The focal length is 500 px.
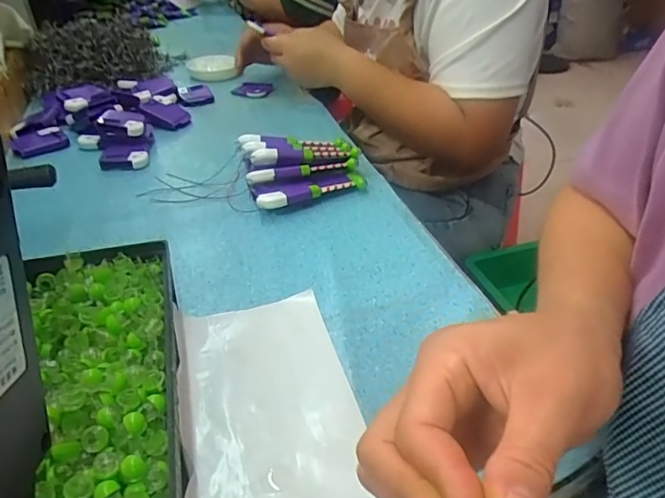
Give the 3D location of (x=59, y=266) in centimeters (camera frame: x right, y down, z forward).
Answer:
(-19.3, 1.2, 35.4)

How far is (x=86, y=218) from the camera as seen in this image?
1.619ft

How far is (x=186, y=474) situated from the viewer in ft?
0.898

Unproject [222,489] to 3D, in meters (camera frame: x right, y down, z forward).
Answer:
(-0.061, 0.134, 0.278)

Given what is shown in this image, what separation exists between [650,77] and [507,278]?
62.6cm

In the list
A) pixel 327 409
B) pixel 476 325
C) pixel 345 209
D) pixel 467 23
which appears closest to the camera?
pixel 476 325

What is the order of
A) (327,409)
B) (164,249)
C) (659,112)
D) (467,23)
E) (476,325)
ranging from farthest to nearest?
(467,23) > (164,249) > (327,409) > (659,112) > (476,325)

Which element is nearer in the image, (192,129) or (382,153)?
(192,129)

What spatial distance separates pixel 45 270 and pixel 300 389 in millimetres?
198

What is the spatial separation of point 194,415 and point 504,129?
569mm

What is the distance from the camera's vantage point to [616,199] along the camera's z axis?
31.3 centimetres

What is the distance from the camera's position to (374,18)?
0.811 m

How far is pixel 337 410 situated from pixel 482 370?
14.6 cm

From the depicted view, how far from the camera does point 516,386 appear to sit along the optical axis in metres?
0.188

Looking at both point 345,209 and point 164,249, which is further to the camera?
point 345,209

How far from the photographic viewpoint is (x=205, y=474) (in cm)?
28.5

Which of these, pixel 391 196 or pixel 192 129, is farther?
pixel 192 129

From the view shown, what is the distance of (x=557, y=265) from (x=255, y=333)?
0.702ft

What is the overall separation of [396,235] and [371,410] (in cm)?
20.7

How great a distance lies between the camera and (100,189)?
21.79 inches

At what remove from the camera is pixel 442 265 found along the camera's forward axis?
44.6cm

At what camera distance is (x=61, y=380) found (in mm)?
298

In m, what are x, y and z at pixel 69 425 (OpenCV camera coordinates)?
(-0.133, 0.089, 0.253)
